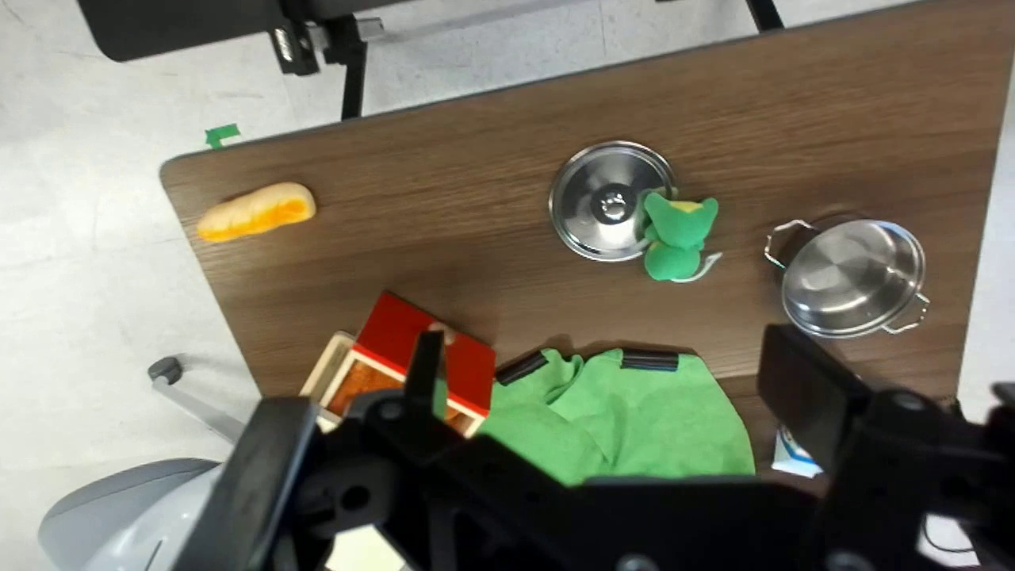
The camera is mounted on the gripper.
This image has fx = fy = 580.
> Locate the green plush toy with one point. Don't guess: give "not visible" if it isn't shown.
x=678, y=233
> Is there a pot lid in this image? Answer yes or no.
yes
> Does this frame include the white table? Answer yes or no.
no
